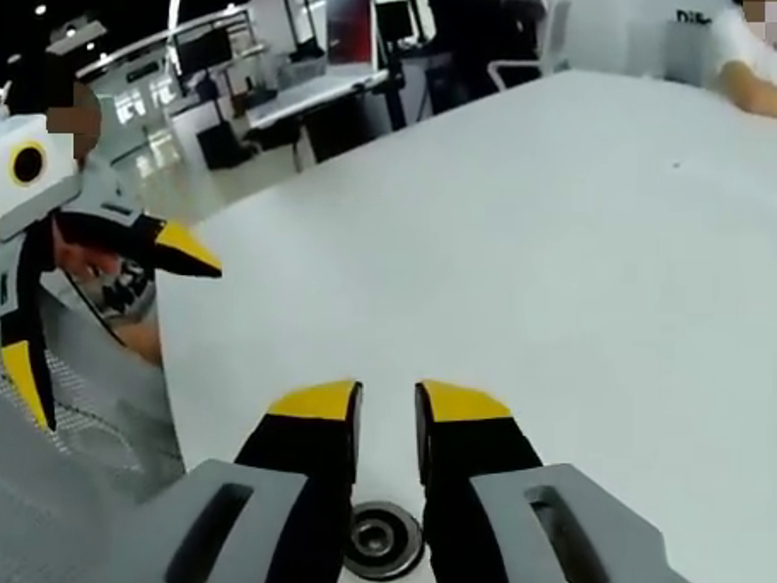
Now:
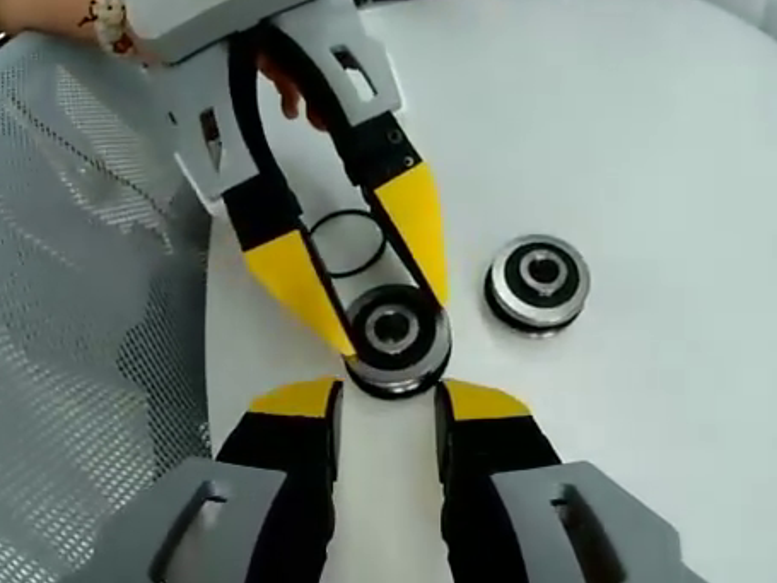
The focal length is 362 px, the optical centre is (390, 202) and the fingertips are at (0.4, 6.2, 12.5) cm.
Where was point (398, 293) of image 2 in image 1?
[368, 508]
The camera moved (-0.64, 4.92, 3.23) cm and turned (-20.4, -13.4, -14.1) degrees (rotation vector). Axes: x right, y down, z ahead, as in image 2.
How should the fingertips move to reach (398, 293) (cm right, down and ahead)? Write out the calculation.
Match in image 1: (368, 508)
Lens distortion: too large to triangulate
Depth by eye: about 13.6 cm
Right of the camera = (x - centre x) * depth / focal length = (398 - 390) * 13.6 / 362 = 0.3 cm
Down from the camera = (y - centre y) * depth / focal length = (293 - 202) * 13.6 / 362 = 3.4 cm
Offset = (right, down, depth) - fingertips = (0.3, 3.4, 13.6) - (0.4, 6.2, 12.5) = (-0.1, -2.8, 1.1) cm
Between the fingers? no
